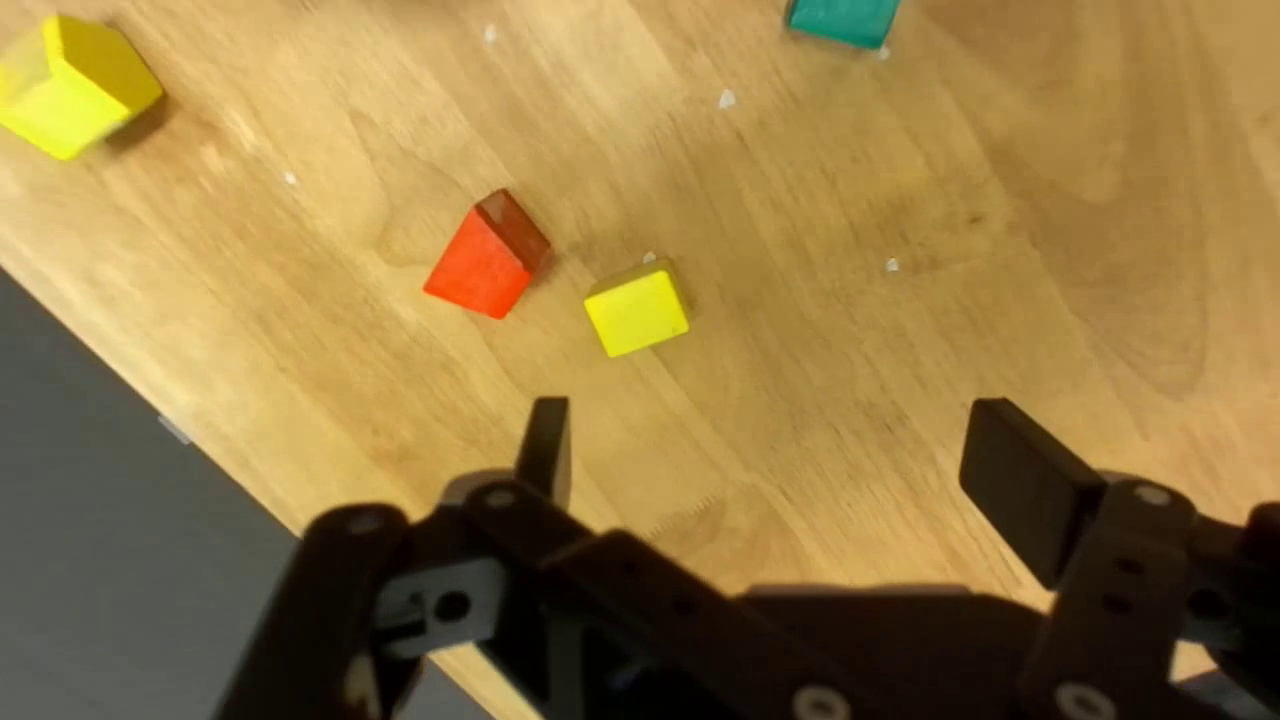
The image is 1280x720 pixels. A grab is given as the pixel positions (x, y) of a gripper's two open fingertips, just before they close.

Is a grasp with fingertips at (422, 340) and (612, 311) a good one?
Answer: No

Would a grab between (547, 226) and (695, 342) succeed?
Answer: No

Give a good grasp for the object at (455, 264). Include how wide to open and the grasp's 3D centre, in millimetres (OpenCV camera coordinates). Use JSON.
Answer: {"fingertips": [[448, 211], [558, 288]], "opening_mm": 54, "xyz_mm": [-57, -47, 304]}

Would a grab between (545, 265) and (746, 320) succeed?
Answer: No

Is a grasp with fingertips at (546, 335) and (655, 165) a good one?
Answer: No

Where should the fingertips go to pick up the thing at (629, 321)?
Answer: [[618, 234], [668, 347]]

